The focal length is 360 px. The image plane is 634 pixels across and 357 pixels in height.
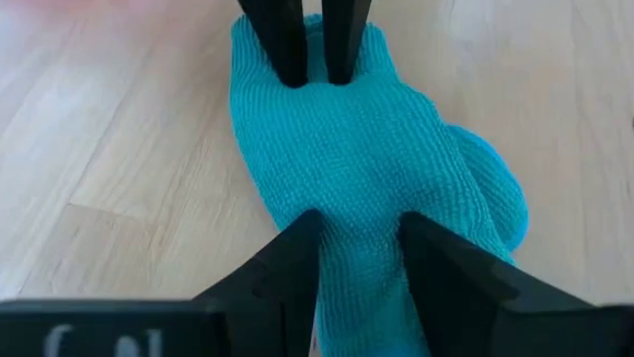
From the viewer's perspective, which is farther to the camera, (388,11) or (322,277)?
(388,11)

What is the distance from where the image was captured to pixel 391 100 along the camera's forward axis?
0.123m

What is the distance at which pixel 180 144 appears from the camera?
14.6 cm

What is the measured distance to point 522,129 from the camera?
0.458 ft

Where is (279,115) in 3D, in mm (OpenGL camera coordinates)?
(-13, 23, -128)

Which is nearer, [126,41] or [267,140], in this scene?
[267,140]

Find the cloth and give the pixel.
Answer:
[357, 197]

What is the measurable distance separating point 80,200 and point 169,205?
3.6 centimetres

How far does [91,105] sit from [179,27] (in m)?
0.055

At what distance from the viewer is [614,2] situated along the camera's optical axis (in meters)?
0.163

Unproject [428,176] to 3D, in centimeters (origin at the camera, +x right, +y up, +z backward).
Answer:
(3.4, 0.1, -10.8)

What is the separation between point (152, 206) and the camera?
0.136 metres

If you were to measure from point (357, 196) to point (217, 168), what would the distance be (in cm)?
6.1

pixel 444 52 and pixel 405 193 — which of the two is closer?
pixel 405 193

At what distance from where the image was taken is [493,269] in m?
0.067

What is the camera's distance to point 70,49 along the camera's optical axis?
172 millimetres

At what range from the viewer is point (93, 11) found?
0.596 feet

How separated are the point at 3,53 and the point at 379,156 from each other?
191 mm
